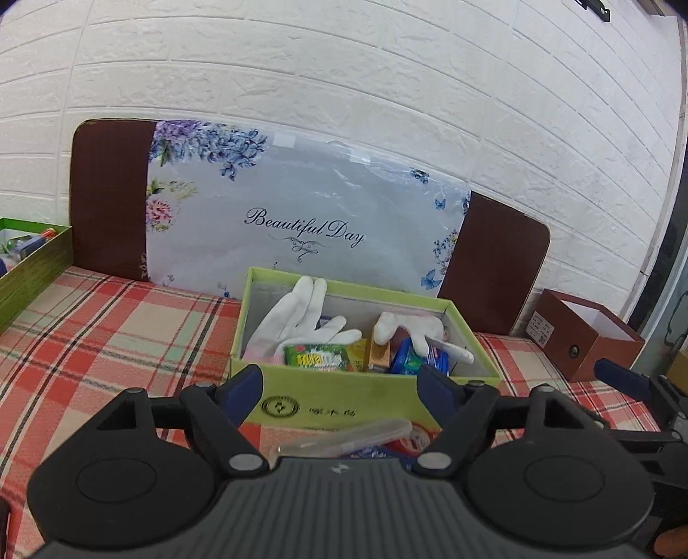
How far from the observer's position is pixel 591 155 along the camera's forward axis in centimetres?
45.3

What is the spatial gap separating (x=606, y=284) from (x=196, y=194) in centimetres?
92.6

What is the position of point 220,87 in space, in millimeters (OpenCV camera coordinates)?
(-165, -283, 357)

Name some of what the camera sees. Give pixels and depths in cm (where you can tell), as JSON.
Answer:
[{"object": "clear plastic wrapper", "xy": [344, 438]}, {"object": "orange-gold carton", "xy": [379, 359], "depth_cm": 32.9}, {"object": "blue packet", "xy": [409, 359], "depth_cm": 31.8}, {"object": "brown board", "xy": [109, 193], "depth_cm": 38.0}, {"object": "red-brown open box", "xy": [580, 336], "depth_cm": 45.7}, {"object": "green packet", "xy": [316, 357], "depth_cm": 31.5}]

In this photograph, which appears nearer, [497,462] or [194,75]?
[497,462]

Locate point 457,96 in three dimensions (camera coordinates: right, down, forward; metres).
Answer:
(0.180, -0.295, 0.398)

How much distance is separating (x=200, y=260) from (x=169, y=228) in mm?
69

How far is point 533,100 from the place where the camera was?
40.1cm

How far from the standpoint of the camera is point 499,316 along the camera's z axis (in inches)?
22.38

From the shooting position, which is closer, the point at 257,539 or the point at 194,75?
the point at 257,539

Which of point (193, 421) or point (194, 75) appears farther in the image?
point (194, 75)

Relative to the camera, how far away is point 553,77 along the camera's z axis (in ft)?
1.241

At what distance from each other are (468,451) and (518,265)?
0.556 meters

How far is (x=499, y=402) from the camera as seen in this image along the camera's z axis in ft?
0.286

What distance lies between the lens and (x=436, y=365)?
12.60 inches

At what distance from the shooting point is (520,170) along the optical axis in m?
0.462

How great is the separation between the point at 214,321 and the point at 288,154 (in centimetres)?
24.6

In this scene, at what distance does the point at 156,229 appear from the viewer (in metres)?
0.414
